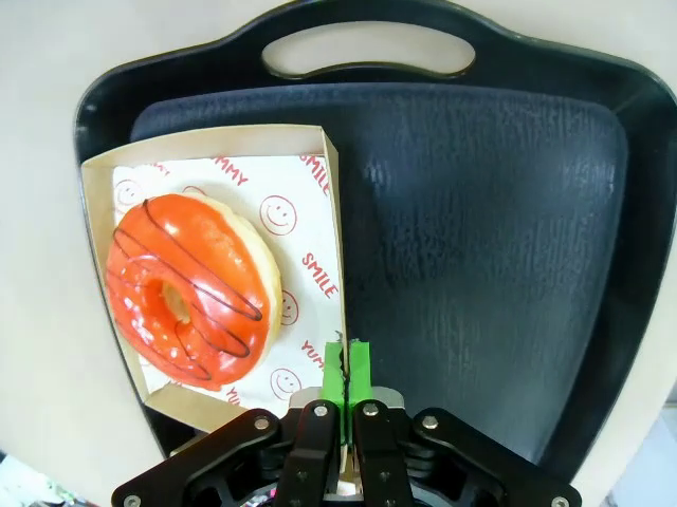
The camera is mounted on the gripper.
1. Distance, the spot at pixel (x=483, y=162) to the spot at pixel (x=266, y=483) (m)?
0.148
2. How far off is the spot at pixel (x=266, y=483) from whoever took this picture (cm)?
9.6
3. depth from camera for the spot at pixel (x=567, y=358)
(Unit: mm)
185
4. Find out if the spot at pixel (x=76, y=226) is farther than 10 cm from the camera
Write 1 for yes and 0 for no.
1
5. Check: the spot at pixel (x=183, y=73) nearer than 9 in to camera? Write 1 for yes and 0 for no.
1
